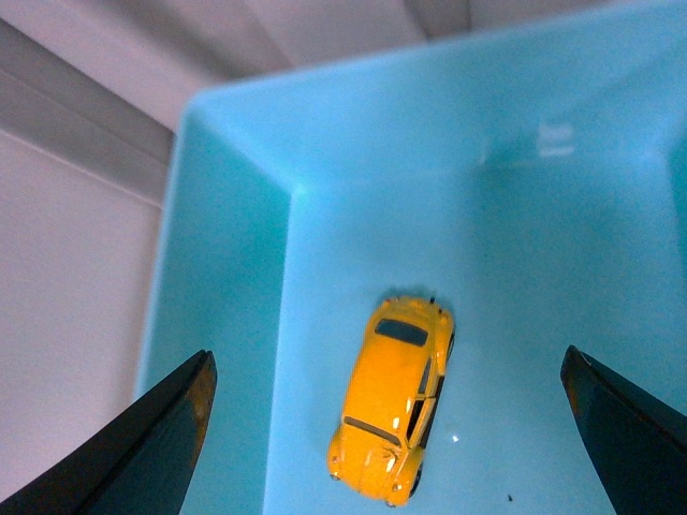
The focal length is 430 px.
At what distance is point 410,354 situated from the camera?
209 millimetres

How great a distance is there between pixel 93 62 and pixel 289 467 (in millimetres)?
270

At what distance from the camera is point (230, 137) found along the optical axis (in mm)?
230

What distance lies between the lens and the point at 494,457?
219 millimetres

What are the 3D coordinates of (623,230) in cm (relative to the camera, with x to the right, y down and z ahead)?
(14.7, -1.8, 22.2)

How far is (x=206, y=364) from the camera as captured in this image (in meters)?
0.094

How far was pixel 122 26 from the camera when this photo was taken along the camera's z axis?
21.6cm

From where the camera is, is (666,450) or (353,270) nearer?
(666,450)

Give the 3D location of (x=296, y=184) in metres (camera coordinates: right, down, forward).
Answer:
(-0.031, -0.054, 0.289)

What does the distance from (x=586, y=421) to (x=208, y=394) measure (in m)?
0.084

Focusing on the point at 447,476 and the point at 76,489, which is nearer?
the point at 76,489

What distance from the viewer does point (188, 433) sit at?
8.6cm

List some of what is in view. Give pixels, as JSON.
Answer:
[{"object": "teal bin", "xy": [225, 321]}]

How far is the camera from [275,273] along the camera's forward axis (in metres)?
0.275

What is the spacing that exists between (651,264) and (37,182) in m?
0.350

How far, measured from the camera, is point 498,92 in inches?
7.55

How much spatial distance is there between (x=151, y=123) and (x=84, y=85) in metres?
0.056
